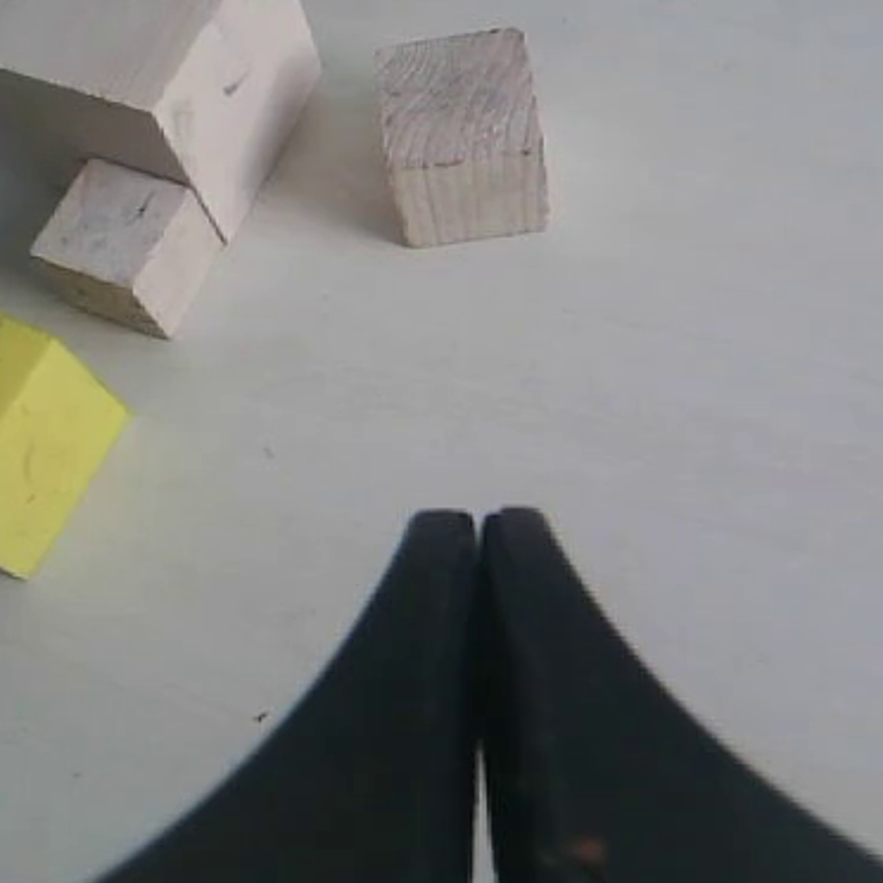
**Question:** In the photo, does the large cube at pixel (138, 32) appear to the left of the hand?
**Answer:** yes

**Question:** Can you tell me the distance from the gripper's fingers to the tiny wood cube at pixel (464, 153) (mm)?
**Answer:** 250

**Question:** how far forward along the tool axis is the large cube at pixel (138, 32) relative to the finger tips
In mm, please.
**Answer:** 260

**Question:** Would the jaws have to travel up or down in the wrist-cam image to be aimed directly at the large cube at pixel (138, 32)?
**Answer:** up

